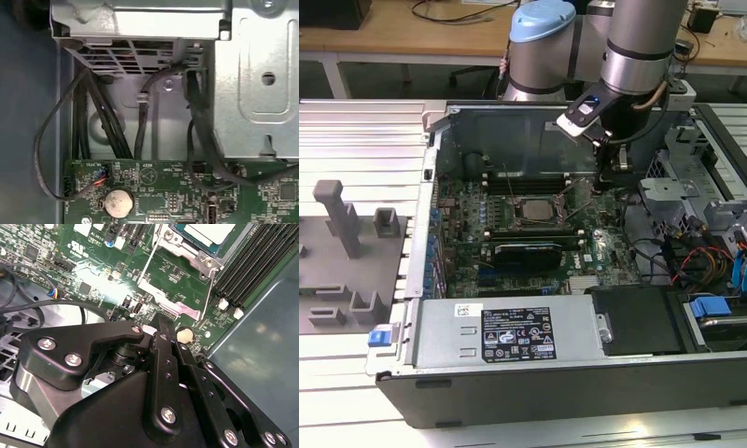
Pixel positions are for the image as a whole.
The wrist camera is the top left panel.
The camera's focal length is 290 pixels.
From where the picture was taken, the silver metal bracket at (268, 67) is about 12.9 centimeters away.
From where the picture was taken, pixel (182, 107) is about 22.7 centimeters away.
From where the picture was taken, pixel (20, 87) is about 16.3 centimeters away.
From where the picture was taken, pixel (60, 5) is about 13.9 centimeters away.
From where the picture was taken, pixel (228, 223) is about 20.5 centimeters away.
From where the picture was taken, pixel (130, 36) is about 13.7 centimeters away.
